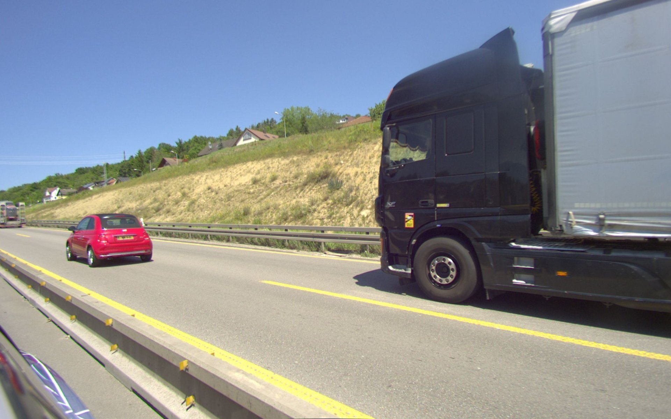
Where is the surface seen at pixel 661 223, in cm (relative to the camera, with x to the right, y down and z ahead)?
(364, 16, 384)

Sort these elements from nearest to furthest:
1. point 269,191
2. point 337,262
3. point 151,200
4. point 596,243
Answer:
point 596,243 < point 337,262 < point 269,191 < point 151,200

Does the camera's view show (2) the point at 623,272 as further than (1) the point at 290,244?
No

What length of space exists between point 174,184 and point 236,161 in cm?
922

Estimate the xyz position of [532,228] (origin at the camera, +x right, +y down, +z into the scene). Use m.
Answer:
(2.71, 0.26, 4.68)

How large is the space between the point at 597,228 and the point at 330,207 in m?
15.5

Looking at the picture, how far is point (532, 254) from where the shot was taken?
15.4 feet

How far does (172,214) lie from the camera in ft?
102

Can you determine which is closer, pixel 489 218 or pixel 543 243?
pixel 543 243

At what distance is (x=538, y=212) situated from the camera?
4.55m

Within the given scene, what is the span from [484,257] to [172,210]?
31733 mm

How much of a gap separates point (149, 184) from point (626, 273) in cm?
5350

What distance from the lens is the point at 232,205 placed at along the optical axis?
26592 millimetres

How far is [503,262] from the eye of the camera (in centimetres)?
491

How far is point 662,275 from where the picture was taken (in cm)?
386

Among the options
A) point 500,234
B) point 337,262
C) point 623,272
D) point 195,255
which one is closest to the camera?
point 623,272

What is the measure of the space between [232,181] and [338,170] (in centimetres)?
1324

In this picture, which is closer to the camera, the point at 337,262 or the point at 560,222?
the point at 560,222

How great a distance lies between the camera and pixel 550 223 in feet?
14.9

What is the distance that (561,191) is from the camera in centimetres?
450

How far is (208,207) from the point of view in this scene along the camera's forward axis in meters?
28.5

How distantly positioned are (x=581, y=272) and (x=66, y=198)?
298ft

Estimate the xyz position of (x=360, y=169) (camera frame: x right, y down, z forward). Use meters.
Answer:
(1.95, -2.47, 22.52)
